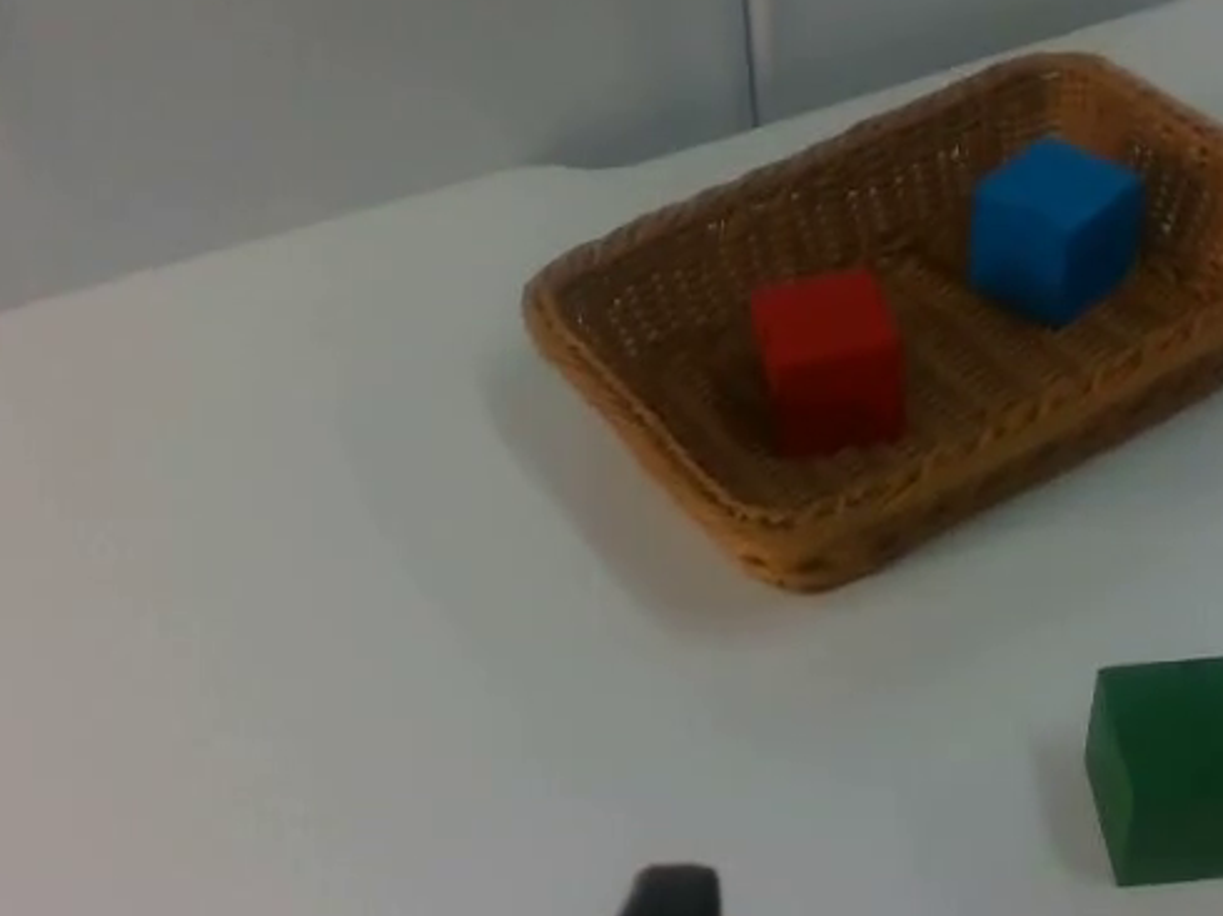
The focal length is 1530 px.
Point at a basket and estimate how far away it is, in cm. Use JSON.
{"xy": [777, 547], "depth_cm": 50.2}
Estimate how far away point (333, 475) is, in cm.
62.7
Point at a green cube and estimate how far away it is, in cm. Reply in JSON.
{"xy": [1194, 767], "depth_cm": 44.2}
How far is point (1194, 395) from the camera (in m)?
0.614
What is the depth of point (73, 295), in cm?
72.8
